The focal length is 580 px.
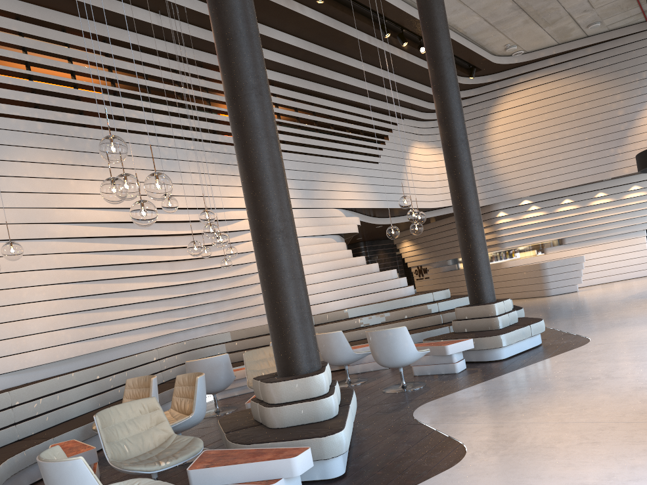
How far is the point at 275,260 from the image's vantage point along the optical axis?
4.64 metres

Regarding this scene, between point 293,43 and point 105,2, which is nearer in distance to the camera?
point 105,2

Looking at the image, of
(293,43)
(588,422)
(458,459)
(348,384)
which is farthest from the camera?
(293,43)

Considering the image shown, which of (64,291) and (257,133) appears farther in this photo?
(64,291)

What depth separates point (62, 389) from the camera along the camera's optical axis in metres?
6.54

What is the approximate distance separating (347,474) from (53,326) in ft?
14.0

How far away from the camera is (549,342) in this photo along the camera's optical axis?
8.20 metres

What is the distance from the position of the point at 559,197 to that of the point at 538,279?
2277mm

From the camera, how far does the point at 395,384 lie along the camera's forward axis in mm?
7045

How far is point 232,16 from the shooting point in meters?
4.78

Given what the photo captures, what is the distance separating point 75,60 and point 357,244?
14.6 meters

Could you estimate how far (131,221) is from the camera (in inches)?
309

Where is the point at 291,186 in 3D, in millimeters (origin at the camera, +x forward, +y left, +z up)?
(10874, 583, 1030)

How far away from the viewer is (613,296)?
40.7 ft

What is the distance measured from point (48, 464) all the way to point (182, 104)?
23.4 ft

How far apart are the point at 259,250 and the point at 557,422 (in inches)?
107

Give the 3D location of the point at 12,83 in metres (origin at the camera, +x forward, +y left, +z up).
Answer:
(6.90, 3.59, 1.83)

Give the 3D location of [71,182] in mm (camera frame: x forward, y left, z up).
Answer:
(7227, 3099, 738)

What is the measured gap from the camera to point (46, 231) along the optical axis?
6824 mm

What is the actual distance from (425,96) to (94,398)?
11.2 metres

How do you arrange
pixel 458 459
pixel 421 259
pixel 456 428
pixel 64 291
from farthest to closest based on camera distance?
1. pixel 421 259
2. pixel 64 291
3. pixel 456 428
4. pixel 458 459

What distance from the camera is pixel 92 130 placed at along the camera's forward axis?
7639 millimetres

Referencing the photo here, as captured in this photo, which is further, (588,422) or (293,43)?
(293,43)
